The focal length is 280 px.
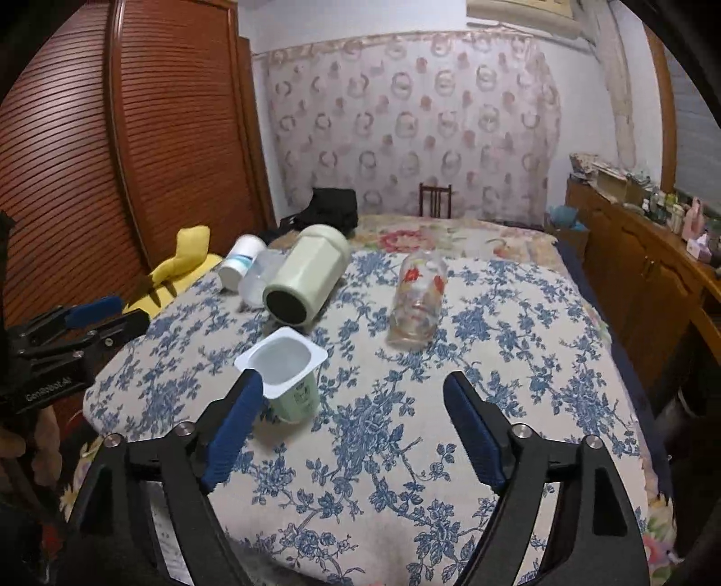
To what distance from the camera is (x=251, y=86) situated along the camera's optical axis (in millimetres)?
1621

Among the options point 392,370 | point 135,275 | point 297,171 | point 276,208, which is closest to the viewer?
point 392,370

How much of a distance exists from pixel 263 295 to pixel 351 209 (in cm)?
105.9

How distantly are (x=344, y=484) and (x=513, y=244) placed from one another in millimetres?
1210

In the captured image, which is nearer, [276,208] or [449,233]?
[449,233]

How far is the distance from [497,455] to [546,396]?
21.2 cm

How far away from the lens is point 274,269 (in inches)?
15.51

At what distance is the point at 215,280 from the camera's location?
477 mm

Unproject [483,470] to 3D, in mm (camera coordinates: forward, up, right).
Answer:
(70, -55, 42)

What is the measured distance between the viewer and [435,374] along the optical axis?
10.22 inches

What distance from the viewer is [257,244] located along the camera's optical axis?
457 millimetres

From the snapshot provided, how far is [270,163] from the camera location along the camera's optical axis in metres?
2.093

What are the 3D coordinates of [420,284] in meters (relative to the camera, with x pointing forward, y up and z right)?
(0.297, 0.016, 0.073)

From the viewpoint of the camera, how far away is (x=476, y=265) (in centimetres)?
43.1

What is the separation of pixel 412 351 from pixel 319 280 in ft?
0.449

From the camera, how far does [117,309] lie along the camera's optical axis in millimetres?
176

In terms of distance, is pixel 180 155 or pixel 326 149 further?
pixel 326 149
